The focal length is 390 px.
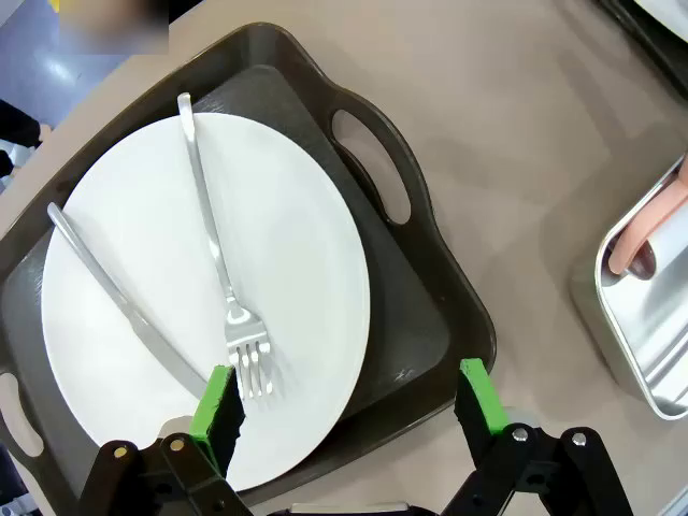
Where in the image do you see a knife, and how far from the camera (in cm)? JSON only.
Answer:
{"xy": [144, 330], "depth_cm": 23.9}

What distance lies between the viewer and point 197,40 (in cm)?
27.7

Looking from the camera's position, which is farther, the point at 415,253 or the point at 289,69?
the point at 289,69

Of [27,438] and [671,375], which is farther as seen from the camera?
[27,438]

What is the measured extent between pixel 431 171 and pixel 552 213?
8.5cm

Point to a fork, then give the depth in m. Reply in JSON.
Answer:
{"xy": [215, 258], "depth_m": 0.232}

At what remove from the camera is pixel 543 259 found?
0.749 feet

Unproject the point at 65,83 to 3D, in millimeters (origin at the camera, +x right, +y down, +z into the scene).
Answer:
(-1265, -822, 1321)

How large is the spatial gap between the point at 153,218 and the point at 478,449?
23.7cm

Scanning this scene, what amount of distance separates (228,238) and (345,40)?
0.170 m

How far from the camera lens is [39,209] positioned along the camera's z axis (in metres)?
0.255

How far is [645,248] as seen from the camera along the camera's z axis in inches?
7.38

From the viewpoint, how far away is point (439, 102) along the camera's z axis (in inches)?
9.72

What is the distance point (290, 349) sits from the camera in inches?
8.79

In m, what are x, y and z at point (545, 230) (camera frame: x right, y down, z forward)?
(0.131, -0.022, 0.230)

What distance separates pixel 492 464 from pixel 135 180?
0.267m

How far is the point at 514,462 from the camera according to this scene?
0.263 feet

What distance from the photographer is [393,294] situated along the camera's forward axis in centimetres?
23.7
